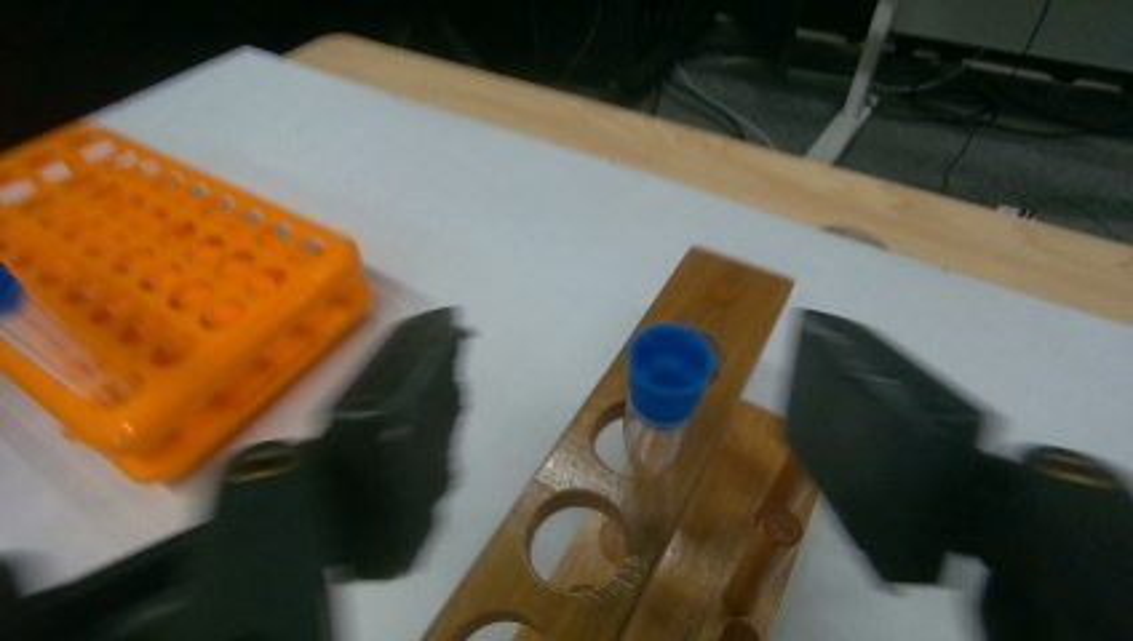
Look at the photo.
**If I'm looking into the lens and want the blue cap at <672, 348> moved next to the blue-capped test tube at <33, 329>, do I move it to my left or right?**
right

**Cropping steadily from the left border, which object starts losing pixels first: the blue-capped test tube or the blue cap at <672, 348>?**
the blue-capped test tube

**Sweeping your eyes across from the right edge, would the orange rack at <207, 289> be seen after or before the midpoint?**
after

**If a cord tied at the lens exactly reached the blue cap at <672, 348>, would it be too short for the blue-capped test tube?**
yes

